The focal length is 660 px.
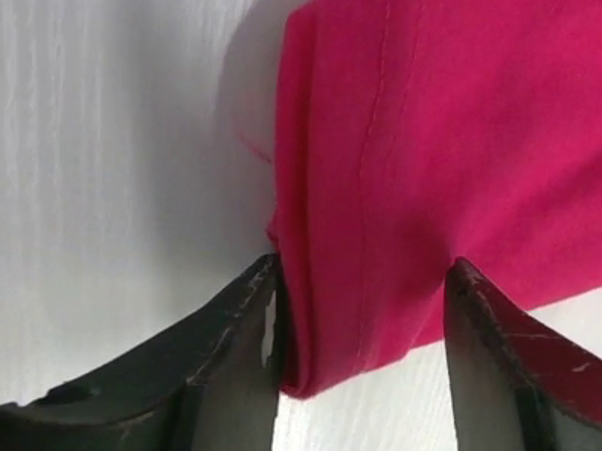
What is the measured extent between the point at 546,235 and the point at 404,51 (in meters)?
0.061

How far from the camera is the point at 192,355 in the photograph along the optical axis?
9.1 cm

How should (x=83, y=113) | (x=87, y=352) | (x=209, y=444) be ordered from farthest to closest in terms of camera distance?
(x=87, y=352) > (x=83, y=113) > (x=209, y=444)

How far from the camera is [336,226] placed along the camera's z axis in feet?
0.461

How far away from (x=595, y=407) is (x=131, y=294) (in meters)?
0.102

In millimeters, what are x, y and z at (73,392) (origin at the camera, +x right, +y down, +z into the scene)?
(-26, 19, 79)

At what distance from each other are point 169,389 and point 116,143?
2.48 inches

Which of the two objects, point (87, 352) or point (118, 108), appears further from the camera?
point (87, 352)

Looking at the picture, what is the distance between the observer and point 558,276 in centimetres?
16.4

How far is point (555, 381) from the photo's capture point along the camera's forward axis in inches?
3.06

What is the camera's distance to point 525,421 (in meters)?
0.067

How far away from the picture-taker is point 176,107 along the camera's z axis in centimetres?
12.9

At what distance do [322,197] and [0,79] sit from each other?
0.207 ft

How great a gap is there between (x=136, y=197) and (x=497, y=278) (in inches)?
3.43

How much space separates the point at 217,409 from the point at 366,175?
0.070m

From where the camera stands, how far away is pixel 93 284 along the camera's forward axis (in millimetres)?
140

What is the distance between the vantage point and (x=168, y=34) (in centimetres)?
12.2

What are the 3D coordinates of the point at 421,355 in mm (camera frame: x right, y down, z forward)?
(34, 36, 185)

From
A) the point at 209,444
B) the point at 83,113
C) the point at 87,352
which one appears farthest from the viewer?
the point at 87,352

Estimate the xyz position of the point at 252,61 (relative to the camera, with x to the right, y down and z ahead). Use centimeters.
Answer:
(-0.9, -3.2, 13.0)

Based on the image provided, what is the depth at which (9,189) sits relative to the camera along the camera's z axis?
4.93 inches

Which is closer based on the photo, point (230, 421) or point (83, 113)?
point (230, 421)
